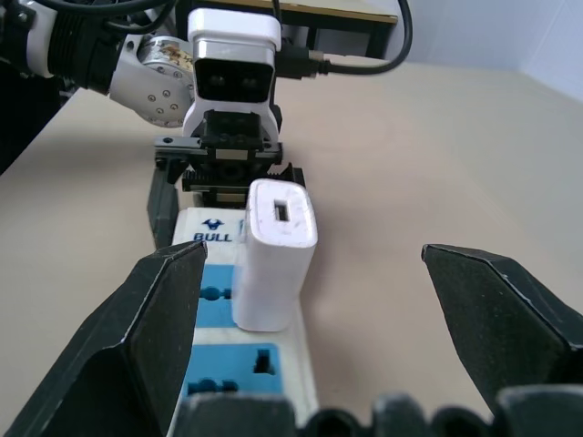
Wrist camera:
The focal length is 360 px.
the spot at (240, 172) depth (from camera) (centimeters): 23
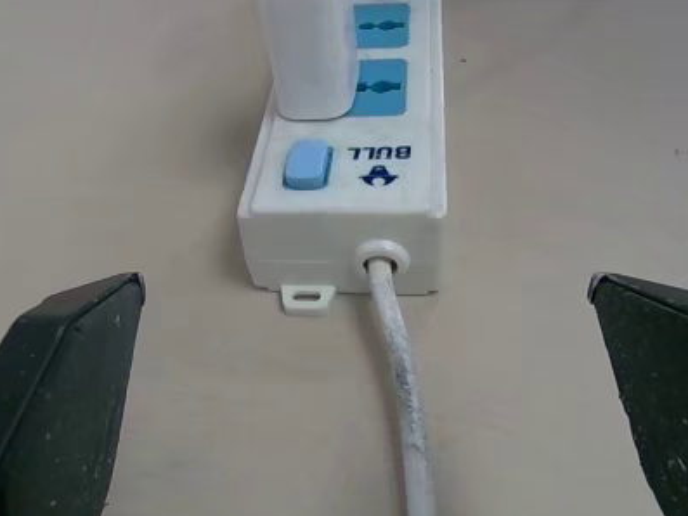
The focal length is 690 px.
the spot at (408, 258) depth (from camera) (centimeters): 18
